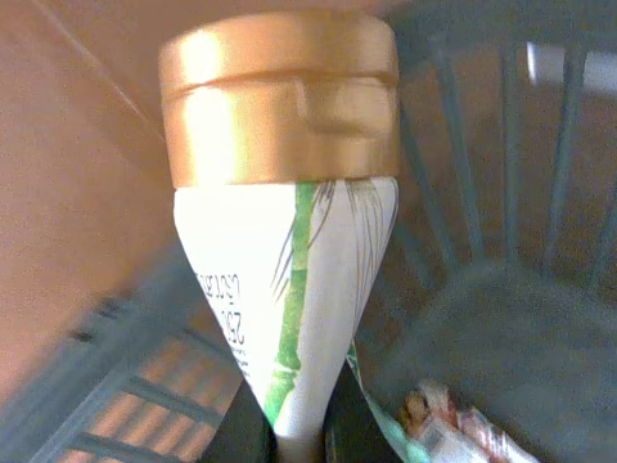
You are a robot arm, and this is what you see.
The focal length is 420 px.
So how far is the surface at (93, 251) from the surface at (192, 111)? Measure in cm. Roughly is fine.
Approximately 25 cm
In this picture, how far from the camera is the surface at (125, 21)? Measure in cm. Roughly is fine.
Approximately 26 cm
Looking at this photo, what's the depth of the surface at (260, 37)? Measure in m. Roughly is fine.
Approximately 0.07 m
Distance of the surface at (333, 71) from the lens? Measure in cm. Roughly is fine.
Approximately 7 cm
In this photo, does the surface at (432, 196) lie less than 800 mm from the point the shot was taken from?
Yes
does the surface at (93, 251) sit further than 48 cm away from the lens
No
